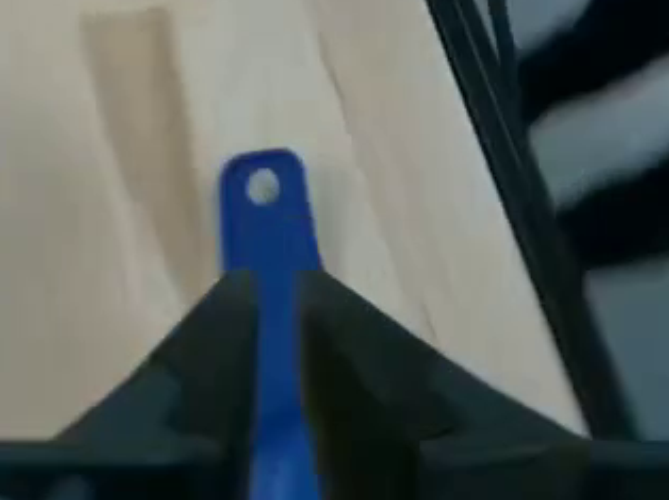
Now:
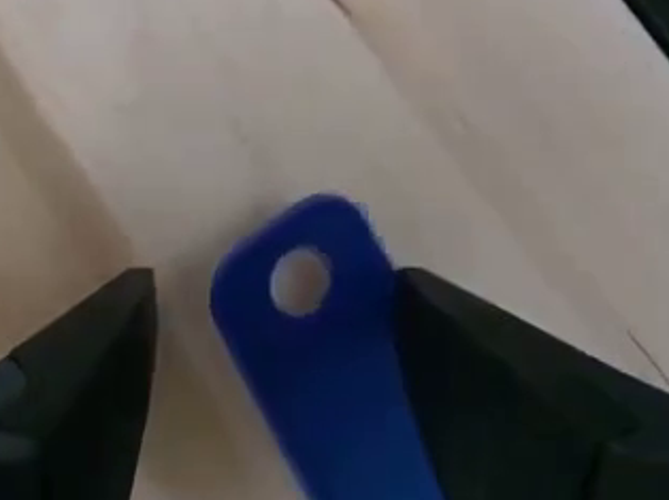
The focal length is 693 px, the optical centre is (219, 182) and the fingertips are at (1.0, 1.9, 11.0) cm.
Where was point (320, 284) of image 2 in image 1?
[272, 193]
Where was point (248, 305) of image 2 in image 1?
[235, 190]
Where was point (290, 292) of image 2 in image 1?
[257, 192]
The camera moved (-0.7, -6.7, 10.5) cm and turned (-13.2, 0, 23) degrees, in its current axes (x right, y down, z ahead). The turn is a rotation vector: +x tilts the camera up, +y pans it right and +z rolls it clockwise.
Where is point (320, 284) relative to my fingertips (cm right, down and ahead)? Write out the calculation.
Match in image 1: (272, 193)
Lens distortion: small
Corrected for the turn = (272, 193) rotated by (13.2, 0, -23) degrees = (241, 13)
Parallax in y = 13 - 284 = -271 px
Pixels from centre = 13 - 182 = -169 px
Depth = (focal length × move down - pixels from centre × move ahead) / parallax = (693 × (-6.7) - (-169) × 10.5) / (-271) = (-4643.1 - (-1774.5)) / (-271) = -2868.6 / (-271) = 10.6 cm
Right of the camera = (x - centre x) × depth / focal length = (320 - 219) × 10.6 / 693 = 1.5 cm
Down from the camera = (y - centre y) × depth / focal length = (284 - 182) × 10.6 / 693 = 1.6 cm
Offset = (right, down, depth) - fingertips = (1.5, 1.6, 10.6) - (1.0, 1.9, 11.0) = (0.5, -0.3, -0.4) cm
Would the fingertips close on that exact spot? yes
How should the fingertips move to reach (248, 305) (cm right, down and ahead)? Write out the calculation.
Match in image 1: (235, 190)
Lens distortion: small
Corrected for the turn = (235, 190) rotated by (13.2, 0, -23) degrees = (205, 25)
Parallax in y = 25 - 305 = -280 px
Pixels from centre = 25 - 182 = -157 px
Depth = (focal length × move down - pixels from centre × move ahead) / parallax = (693 × (-6.7) - (-157) × 10.5) / (-280) = (-4643.1 - (-1648.5)) / (-280) = -2994.6 / (-280) = 10.7 cm
Right of the camera = (x - centre x) × depth / focal length = (248 - 219) × 10.7 / 693 = 0.4 cm
Down from the camera = (y - centre y) × depth / focal length = (305 - 182) × 10.7 / 693 = 1.9 cm
Offset = (right, down, depth) - fingertips = (0.4, 1.9, 10.7) - (1.0, 1.9, 11.0) = (-0.6, 0.0, -0.3) cm
Would the fingertips close on that exact spot? yes
